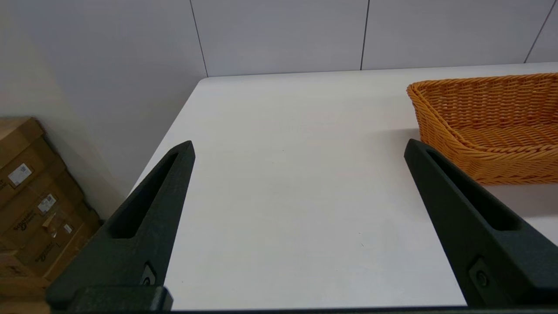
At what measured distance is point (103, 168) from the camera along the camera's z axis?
92.1 centimetres

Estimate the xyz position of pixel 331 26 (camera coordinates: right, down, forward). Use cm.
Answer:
(10.9, -30.2, 63.2)

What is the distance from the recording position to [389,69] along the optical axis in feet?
2.285

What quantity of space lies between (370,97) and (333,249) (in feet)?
1.232

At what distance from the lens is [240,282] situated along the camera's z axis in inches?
11.94

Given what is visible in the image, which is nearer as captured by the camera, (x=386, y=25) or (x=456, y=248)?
(x=456, y=248)

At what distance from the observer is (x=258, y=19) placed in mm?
624

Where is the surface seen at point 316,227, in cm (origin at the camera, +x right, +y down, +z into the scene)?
(4.1, 8.4, 35.3)

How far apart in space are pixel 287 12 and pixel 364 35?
0.608ft

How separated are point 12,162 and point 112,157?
23.3cm

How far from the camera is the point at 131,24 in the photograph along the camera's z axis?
0.630m

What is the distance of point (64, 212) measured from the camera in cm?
93.6

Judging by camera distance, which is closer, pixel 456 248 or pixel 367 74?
pixel 456 248

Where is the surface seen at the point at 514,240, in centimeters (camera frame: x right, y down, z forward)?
(6.0, 2.1, 7.2)

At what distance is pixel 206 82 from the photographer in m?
0.680

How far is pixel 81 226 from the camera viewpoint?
3.310ft

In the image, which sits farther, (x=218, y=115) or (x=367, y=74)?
(x=367, y=74)

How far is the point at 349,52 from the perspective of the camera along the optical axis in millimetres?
670

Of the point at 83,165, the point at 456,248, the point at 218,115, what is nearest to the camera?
the point at 456,248

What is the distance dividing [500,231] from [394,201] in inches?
12.61

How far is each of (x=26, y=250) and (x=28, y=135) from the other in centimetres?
33.0

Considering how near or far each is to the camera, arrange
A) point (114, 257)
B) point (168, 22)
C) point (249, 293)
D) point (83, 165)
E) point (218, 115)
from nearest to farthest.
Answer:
1. point (114, 257)
2. point (249, 293)
3. point (218, 115)
4. point (168, 22)
5. point (83, 165)

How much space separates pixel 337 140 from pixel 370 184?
111 millimetres
